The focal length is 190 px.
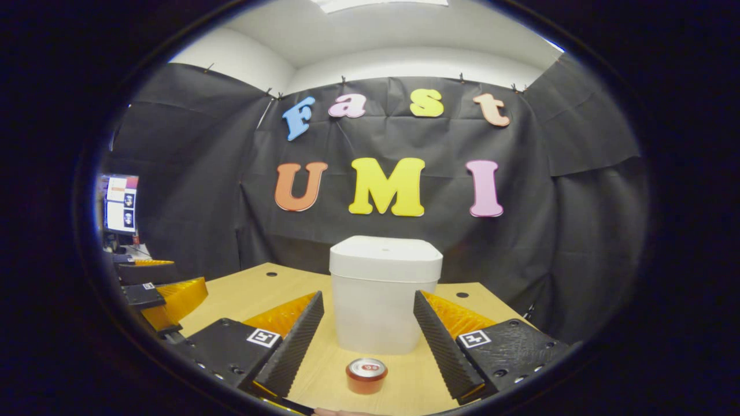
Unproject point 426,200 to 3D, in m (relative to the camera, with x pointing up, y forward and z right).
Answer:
(0.070, 0.807, 0.243)

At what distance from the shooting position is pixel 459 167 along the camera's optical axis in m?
0.78

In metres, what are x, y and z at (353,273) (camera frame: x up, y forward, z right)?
(-0.112, 0.297, -0.032)

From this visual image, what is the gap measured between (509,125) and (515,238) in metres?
0.67

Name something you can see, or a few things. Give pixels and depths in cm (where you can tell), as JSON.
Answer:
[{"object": "counter", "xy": [254, 289], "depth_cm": 57.6}, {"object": "bin", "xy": [378, 294], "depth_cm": 29.2}, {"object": "orange pop can", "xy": [365, 376]}]

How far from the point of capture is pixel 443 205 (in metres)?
0.78

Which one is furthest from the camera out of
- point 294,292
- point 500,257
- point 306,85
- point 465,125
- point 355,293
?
point 306,85

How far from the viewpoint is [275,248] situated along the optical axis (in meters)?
0.93

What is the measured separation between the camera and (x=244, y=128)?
872mm

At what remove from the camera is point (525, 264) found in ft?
2.13

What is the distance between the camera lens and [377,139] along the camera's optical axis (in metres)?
0.88

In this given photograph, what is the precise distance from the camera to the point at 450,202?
2.538 feet

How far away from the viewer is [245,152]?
0.93 metres

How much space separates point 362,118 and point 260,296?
1090 mm

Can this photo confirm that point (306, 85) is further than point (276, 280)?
Yes

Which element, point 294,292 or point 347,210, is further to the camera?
point 347,210

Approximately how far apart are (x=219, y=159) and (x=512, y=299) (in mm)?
1855

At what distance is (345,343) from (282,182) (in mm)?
929
